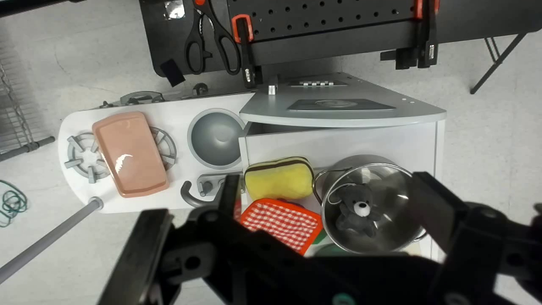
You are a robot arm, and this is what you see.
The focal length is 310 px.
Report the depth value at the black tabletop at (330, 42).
483 millimeters
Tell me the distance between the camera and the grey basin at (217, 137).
849 millimeters
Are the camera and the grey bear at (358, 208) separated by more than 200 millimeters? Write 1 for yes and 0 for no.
1
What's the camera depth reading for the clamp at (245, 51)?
473 millimeters
